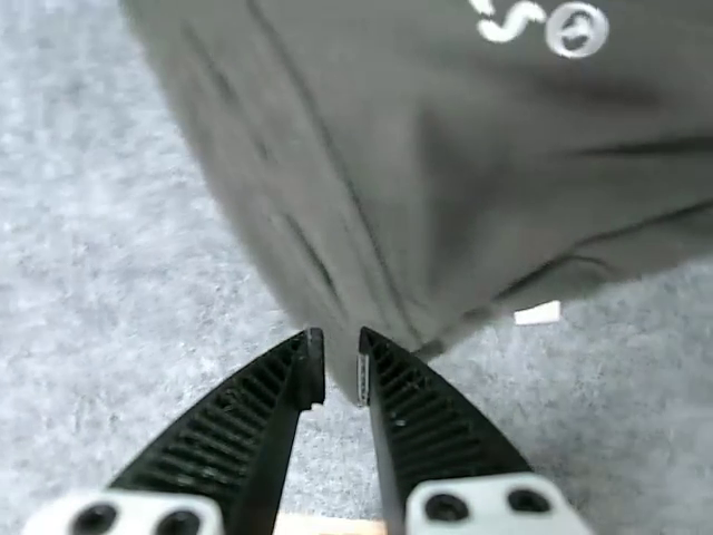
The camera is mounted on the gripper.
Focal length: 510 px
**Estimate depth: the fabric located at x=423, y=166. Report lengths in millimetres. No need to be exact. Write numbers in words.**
one hundred fifty-two millimetres

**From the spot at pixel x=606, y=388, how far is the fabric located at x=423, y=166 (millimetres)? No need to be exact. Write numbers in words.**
ninety-four millimetres

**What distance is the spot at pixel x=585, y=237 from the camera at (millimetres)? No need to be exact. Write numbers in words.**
one hundred fifty-four millimetres

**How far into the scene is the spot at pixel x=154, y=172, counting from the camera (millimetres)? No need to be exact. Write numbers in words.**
one hundred fifty-six millimetres

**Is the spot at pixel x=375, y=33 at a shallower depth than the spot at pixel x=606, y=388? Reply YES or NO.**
YES

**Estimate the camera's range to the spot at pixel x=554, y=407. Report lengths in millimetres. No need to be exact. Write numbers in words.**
one hundred sixty-nine millimetres

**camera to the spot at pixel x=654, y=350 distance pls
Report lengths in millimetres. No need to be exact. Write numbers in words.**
one hundred sixty-two millimetres

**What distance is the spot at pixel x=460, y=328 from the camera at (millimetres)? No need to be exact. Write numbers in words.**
one hundred sixty-four millimetres

